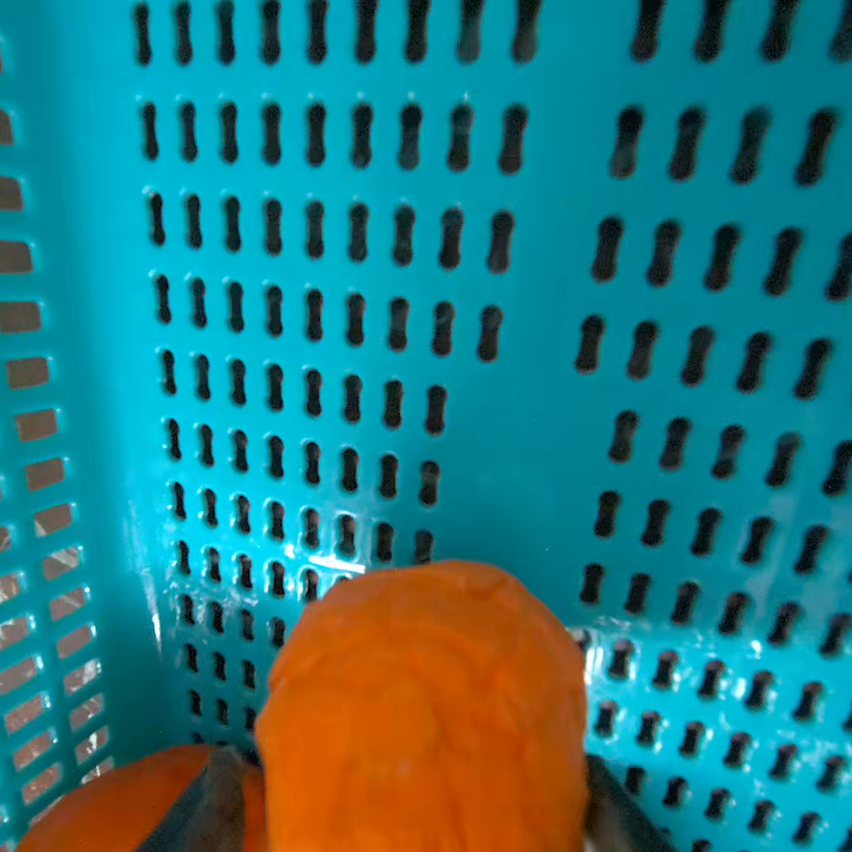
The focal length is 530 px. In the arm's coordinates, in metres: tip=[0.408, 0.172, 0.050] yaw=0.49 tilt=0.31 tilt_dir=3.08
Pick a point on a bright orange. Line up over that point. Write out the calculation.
Bright orange: at (419, 733)
Where the gripper would land: (437, 665)
Gap right in the picture ≈ 0.006 m (measured in the arm's xy plane; from this camera angle, the point appears left of the landing spot)
Gap up in the picture ≈ 0.024 m (measured in the arm's xy plane; from this camera angle, the point appears below the landing spot)
Picture right, in the arm's axes = (cos(yaw), sin(yaw)) = (cos(0.49), sin(0.49)) = (0.882, 0.471)
Picture up, in the arm's axes = (-sin(yaw), cos(yaw)) = (-0.471, 0.882)
Move = gap right × picture right + gap up × picture up = 0.006 × (0.882, 0.471) + 0.024 × (-0.471, 0.882) = (-0.006, 0.024) m
New position = tip + move = (0.408, 0.172) + (-0.006, 0.024) = (0.402, 0.196) m
Length of the move = √((-0.006)² + 0.024²) = 0.025 m
Lined up to begin with (within 0.02 m)? 0.025 ≥ 0.02, so no
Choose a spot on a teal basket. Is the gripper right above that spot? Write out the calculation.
Teal basket: at (163, 311)
Where the gripper would land: (437, 665)
Gap right in the picture ≈ -0.062 m
Gap up in the picture ≈ 0.074 m
Picture right, in the arm's axes = (cos(yaw), sin(yaw)) = (cos(0.49), sin(0.49)) = (0.882, 0.471)
Picture up, in the arm's axes = (-sin(yaw), cos(yaw)) = (-0.471, 0.882)
Move = gap right × picture right + gap up × picture up = -0.062 × (0.882, 0.471) + 0.074 × (-0.471, 0.882) = (-0.090, 0.036) m
New position = tip + move = (0.408, 0.172) + (-0.090, 0.036) = (0.318, 0.208) m
Length of the move = √((-0.090)² + 0.036²) = 0.097 m
Lined up (within 0.02 m)? 0.097 ≥ 0.02, so no
